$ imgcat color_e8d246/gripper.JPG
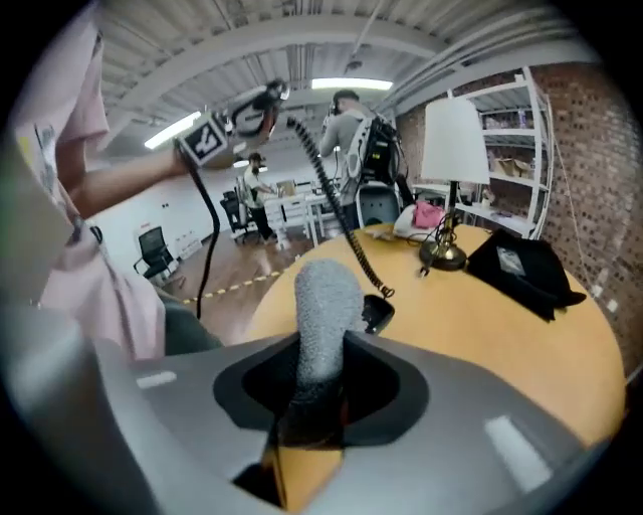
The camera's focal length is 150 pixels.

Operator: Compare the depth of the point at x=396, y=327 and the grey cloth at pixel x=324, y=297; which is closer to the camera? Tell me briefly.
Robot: the grey cloth at pixel x=324, y=297
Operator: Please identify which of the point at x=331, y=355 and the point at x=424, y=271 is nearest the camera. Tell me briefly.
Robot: The point at x=331, y=355.
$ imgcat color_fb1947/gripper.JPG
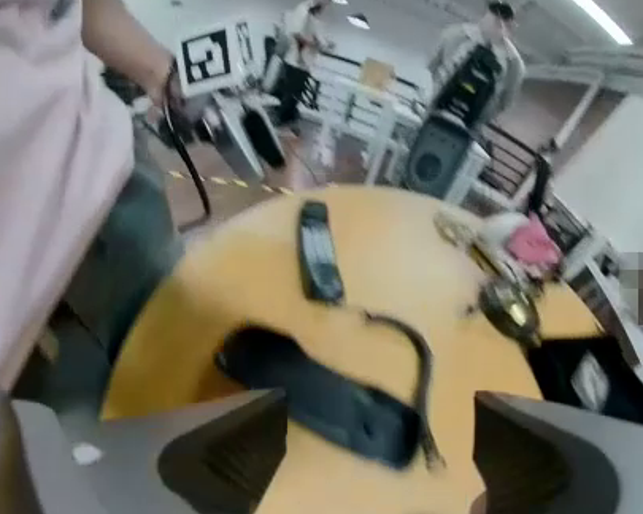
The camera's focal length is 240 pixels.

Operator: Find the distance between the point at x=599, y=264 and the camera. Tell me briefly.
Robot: Its depth is about 111.6 cm.
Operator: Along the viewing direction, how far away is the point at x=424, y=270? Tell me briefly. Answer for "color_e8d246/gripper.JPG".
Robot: I'd say 29.9 cm.
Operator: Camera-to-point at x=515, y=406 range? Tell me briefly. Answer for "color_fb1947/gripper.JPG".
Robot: Estimated at 4.9 cm.
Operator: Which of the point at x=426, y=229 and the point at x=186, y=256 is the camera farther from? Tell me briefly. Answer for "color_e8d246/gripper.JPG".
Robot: The point at x=186, y=256 is the farther one.
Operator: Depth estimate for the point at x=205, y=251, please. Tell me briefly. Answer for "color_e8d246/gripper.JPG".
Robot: I'd estimate 306.5 cm.
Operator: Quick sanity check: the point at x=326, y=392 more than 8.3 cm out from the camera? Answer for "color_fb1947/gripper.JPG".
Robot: yes
